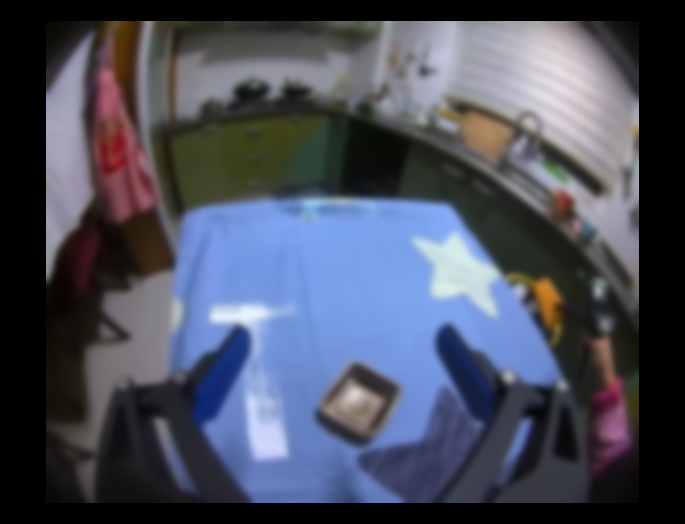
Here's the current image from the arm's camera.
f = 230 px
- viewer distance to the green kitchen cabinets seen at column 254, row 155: 59.0 inches
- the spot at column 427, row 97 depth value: 53.0 inches
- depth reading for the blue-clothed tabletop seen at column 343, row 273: 14.2 inches
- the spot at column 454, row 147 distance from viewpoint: 41.6 inches
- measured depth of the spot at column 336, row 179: 71.8 inches
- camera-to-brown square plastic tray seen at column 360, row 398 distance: 9.0 inches
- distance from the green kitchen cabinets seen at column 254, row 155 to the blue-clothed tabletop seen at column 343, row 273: 61.6 inches
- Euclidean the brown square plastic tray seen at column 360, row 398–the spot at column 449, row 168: 41.7 inches
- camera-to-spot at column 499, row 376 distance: 2.5 inches
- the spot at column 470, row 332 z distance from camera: 12.1 inches
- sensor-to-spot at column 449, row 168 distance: 36.8 inches
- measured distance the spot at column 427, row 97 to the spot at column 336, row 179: 41.8 inches
